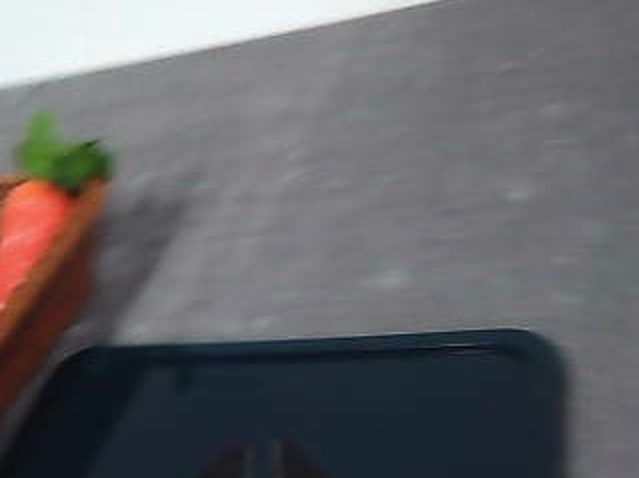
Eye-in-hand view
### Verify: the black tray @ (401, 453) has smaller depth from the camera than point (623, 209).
yes

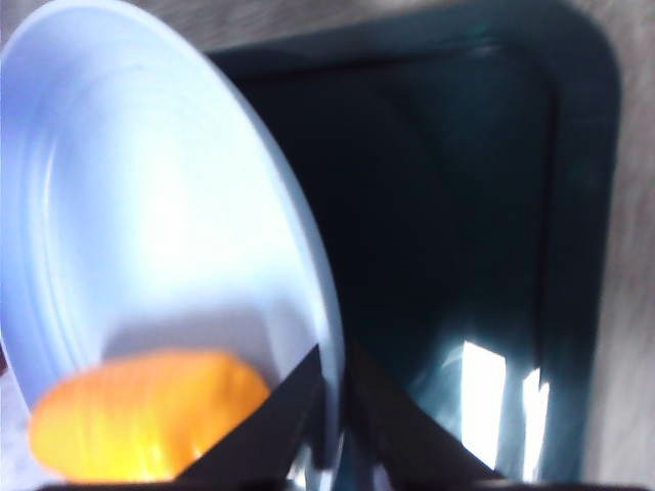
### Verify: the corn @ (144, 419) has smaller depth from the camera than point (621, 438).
no

